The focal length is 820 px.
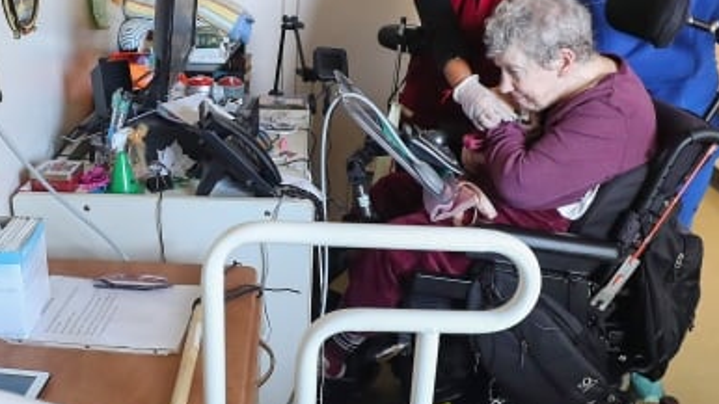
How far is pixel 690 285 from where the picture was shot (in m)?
1.77

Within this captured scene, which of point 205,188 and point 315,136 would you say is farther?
point 315,136

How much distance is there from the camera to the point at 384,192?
2182mm

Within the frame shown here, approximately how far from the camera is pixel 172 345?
128 centimetres

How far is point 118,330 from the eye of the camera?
1319mm

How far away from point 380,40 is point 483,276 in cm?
116

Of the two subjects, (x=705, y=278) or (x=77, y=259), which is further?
(x=705, y=278)

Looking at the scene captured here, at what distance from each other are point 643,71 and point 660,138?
1.46ft

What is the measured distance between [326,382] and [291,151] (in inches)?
23.0

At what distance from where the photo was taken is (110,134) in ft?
5.99

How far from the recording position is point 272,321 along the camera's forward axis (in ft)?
5.78

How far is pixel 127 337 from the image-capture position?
130 centimetres

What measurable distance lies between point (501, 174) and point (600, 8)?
2.21 feet

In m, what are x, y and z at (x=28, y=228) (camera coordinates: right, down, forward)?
(-0.52, 0.04, 1.35)

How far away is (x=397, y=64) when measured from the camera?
3.15 metres

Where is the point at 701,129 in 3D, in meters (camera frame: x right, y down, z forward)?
(0.68, -0.14, 1.56)

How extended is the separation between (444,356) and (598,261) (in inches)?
15.3

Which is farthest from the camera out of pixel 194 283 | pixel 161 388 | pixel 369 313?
pixel 194 283

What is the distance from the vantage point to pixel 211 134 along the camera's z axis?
1.67 m

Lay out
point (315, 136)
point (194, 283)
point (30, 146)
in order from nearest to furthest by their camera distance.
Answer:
point (194, 283) < point (30, 146) < point (315, 136)

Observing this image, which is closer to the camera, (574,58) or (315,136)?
(574,58)

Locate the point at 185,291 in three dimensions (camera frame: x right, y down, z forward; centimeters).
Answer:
(-30, 15, 144)

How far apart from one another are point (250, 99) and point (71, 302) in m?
1.10
